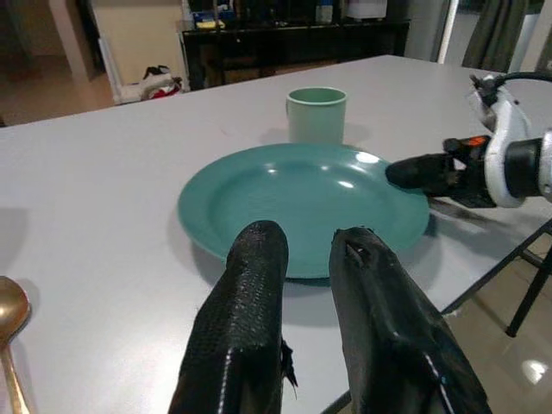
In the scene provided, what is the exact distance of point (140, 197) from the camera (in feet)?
1.329

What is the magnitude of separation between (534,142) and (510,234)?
0.349 feet

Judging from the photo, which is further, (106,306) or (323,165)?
(323,165)

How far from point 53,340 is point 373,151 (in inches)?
16.54

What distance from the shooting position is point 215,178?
37.9cm

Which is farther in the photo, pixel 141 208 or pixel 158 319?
pixel 141 208

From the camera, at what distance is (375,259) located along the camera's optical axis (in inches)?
2.83

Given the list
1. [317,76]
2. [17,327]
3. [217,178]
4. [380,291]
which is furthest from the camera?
[317,76]

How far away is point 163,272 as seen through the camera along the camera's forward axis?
0.979 ft

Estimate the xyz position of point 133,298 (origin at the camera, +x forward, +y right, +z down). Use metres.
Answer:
(0.277, -0.114, 0.073)

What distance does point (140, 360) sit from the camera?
0.759ft

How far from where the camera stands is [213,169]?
1.275 feet

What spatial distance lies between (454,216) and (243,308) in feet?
1.155

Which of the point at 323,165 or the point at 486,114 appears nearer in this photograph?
the point at 486,114

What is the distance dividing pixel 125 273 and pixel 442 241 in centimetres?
28.7

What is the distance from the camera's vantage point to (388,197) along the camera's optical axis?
1.185 ft

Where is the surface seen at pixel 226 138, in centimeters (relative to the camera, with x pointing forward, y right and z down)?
(55.0, -8.0, -10.7)

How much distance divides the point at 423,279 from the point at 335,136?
0.242 m

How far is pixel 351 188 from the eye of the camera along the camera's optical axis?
388 millimetres

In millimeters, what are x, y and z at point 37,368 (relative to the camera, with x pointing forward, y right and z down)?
(229, -157, 107)

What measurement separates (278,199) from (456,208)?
0.625 ft

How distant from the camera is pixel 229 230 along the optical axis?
32.8cm

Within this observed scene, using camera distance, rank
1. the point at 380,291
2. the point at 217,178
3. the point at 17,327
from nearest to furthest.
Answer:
1. the point at 380,291
2. the point at 17,327
3. the point at 217,178
